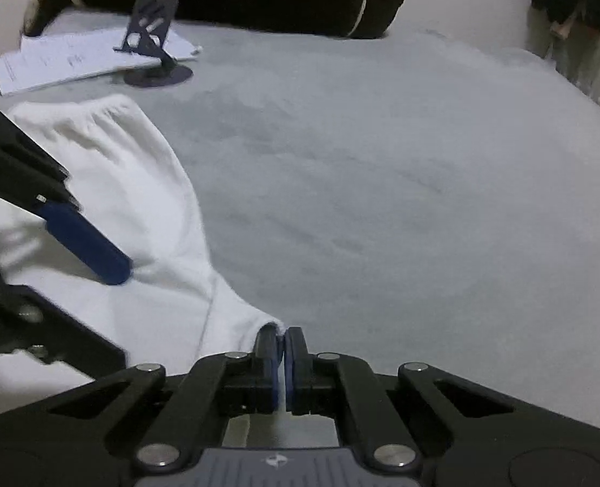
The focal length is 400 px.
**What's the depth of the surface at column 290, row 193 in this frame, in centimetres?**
Close to 27.2 centimetres.

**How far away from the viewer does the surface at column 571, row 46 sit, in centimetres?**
Its depth is about 187.2 centimetres.

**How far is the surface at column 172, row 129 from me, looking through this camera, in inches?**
12.3 inches, roughly.

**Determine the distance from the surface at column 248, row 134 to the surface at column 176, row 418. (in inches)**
Roughly 11.5 inches.

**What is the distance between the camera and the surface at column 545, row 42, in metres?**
That's 2.047 metres.

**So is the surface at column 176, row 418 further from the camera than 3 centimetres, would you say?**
yep

